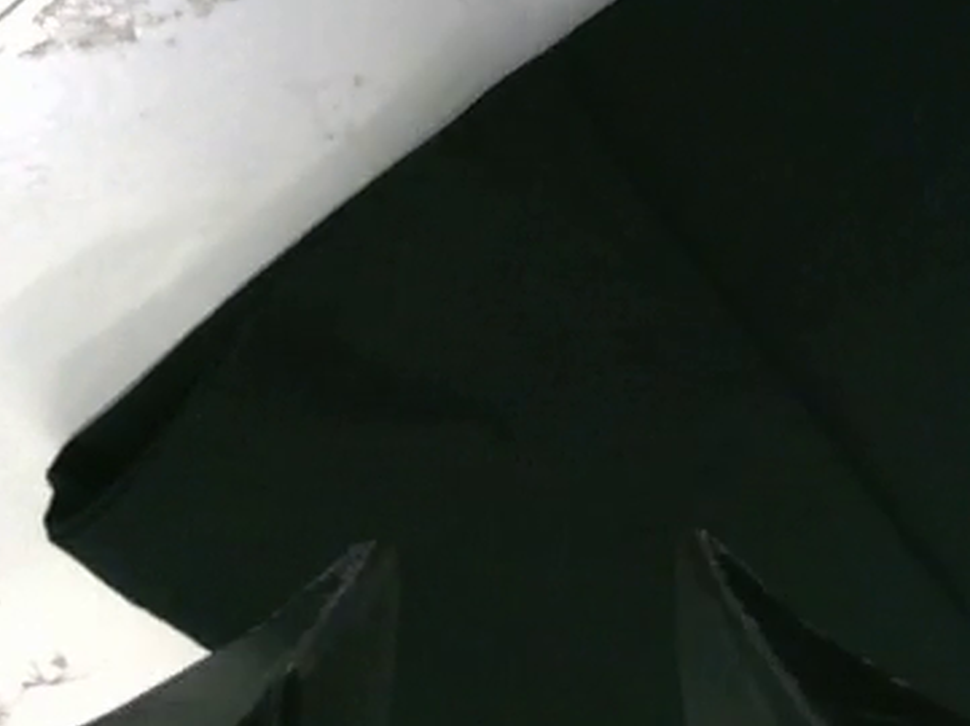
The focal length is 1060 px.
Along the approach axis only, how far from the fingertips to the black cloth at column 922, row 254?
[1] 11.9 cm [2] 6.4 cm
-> [2] 6.4 cm
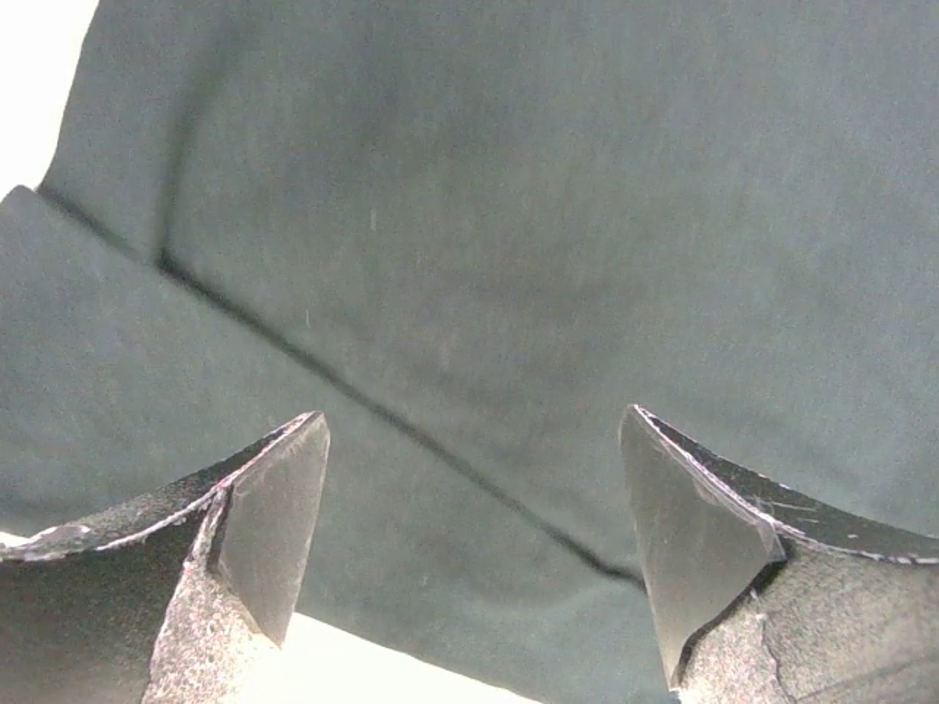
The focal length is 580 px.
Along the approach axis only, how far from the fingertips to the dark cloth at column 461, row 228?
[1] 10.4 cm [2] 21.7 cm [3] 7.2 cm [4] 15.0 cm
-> [1] 10.4 cm
